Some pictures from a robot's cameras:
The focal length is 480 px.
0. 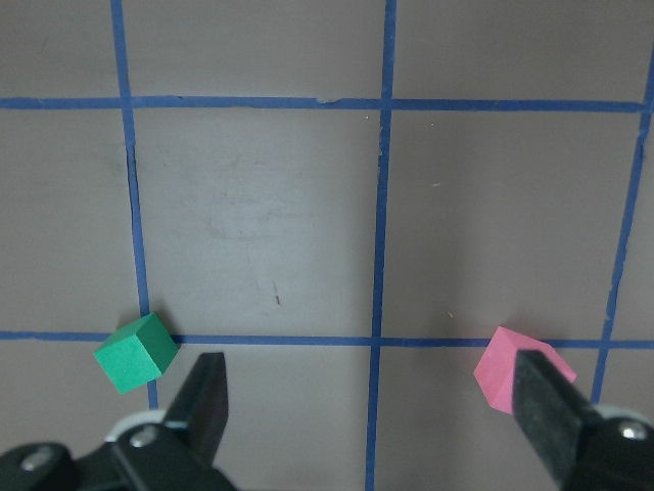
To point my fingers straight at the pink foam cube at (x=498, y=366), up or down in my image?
Down.
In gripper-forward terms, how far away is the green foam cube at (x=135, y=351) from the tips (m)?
0.264 meters.
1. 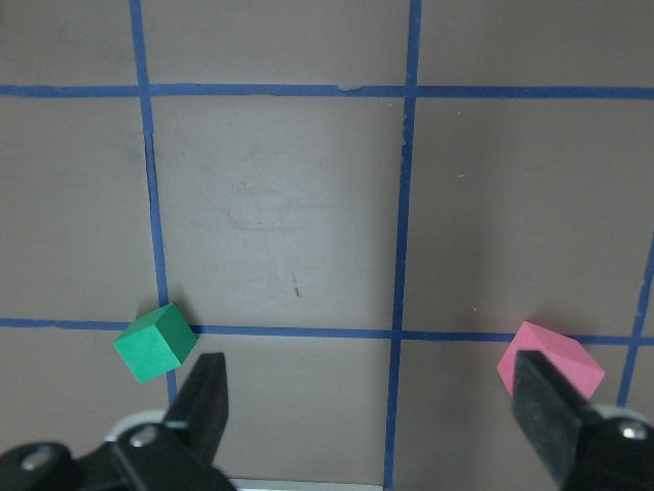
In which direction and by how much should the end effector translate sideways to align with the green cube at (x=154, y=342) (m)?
Left 0.186 meters.
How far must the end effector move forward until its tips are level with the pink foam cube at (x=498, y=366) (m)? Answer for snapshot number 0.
0.285 meters.
